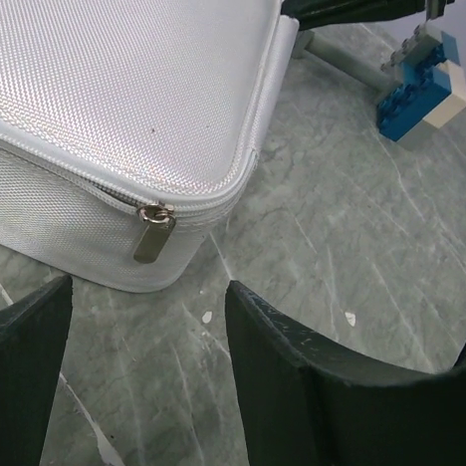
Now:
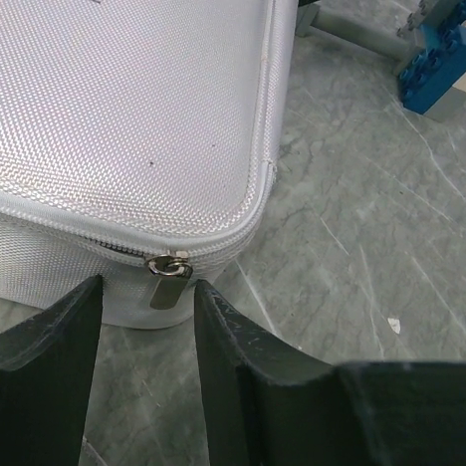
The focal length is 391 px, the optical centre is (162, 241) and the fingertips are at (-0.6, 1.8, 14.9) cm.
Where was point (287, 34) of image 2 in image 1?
[281, 49]
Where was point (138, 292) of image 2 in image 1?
[125, 246]
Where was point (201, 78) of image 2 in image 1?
[204, 71]
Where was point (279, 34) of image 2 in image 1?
[278, 48]
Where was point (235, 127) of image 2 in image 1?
[228, 116]
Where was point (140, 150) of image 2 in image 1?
[141, 117]
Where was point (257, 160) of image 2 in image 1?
[243, 146]
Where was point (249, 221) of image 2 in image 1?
[229, 191]
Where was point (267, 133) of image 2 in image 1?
[254, 127]
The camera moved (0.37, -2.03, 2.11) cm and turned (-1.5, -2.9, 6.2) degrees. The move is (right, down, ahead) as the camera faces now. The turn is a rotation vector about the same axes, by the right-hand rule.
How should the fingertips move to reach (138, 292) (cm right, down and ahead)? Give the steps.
Match in image 1: (125, 246)
Lens distortion: small
With the camera's turn undone = (125, 246) rotated by (1.5, 2.9, -6.2) degrees = (145, 239)
Parallax in y = 239 - 292 = -53 px
Pixels from centre = 239 - 241 = -2 px
Depth = (focal length × move down - pixels from centre × move ahead) / parallax = (391 × (-2.03) - (-2) × 2.11) / (-53) = (-793.73 - (-4.22)) / (-53) = -789.51 / (-53) = 14.9 cm
Right of the camera = (x - centre x) × depth / focal length = (138 - 162) × 14.9 / 391 = -0.9 cm
Down from the camera = (y - centre y) × depth / focal length = (292 - 241) × 14.9 / 391 = 1.9 cm
From the fingertips = (right, down, depth) - fingertips = (-0.9, 1.9, 14.9) - (-0.6, 1.8, 14.9) = (-0.3, 0.1, 0.0) cm
Would closing now pinch that exact spot? yes
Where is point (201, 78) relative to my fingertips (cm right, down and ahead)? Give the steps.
Match in image 1: (204, 71)
Lens distortion: small
With the camera's turn undone = (204, 71) rotated by (1.5, 2.9, -6.2) degrees = (205, 53)
Parallax in y = 53 - 78 = -25 px
Pixels from centre = 53 - 241 = -188 px
Depth = (focal length × move down - pixels from centre × move ahead) / parallax = (391 × (-2.03) - (-188) × 2.11) / (-25) = (-793.73 - (-396.68)) / (-25) = -397.05 / (-25) = 15.9 cm
Right of the camera = (x - centre x) × depth / focal length = (201 - 162) × 15.9 / 391 = 1.6 cm
Down from the camera = (y - centre y) × depth / focal length = (78 - 241) × 15.9 / 391 = -6.6 cm
From the fingertips = (right, down, depth) - fingertips = (1.6, -6.6, 15.9) - (-0.6, 1.8, 14.9) = (2.2, -8.4, 1.0) cm
Would closing now pinch that exact spot? no
